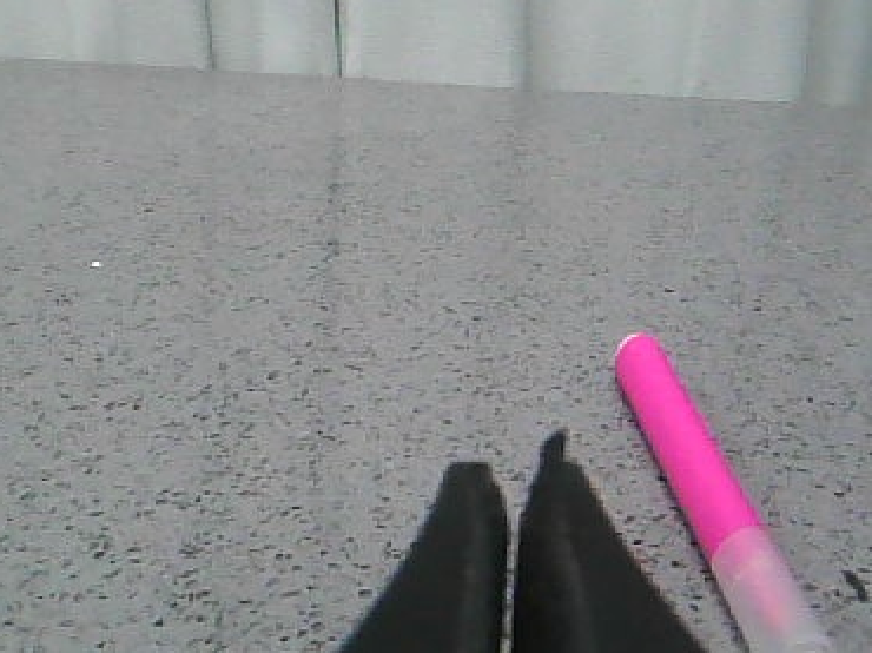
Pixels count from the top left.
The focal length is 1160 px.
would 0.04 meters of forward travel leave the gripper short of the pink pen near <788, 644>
yes
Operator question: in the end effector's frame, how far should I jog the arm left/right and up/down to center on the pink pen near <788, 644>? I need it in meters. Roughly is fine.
right by 0.06 meters / down by 0.09 meters
